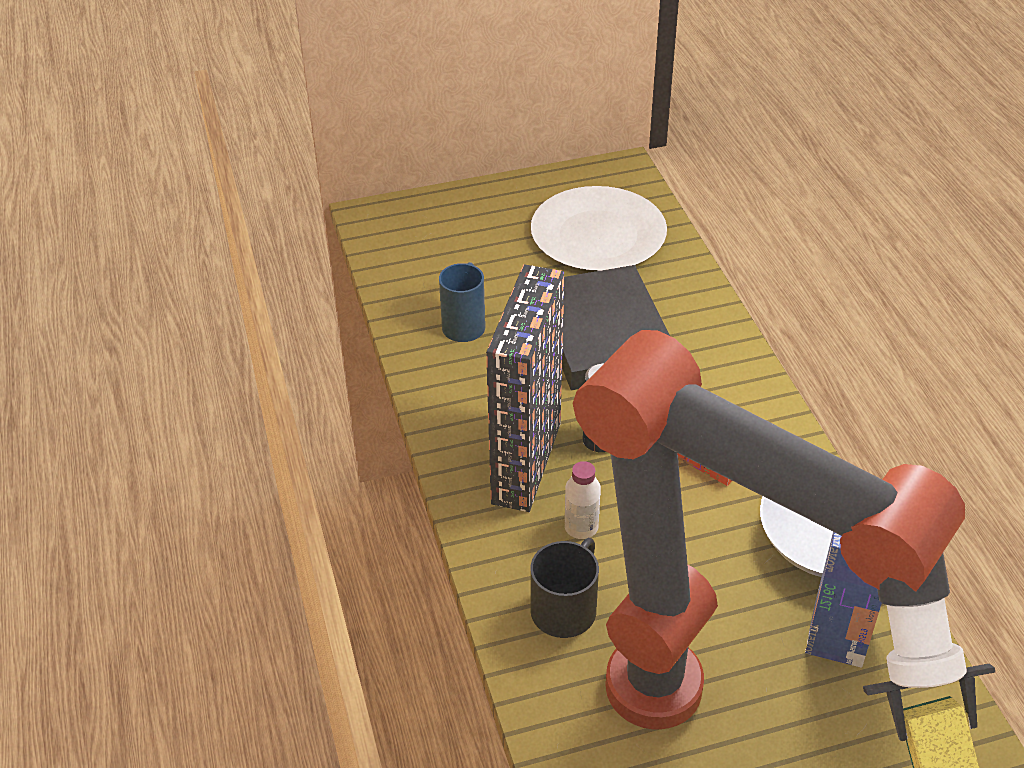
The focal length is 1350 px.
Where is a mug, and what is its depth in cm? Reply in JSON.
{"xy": [564, 577], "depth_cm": 175.9}
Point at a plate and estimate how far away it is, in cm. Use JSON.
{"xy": [598, 228], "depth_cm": 230.0}
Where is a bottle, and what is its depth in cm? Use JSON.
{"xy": [582, 501], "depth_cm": 177.1}
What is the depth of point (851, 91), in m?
3.94
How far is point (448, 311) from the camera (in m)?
2.07
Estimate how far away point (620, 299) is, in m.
2.12
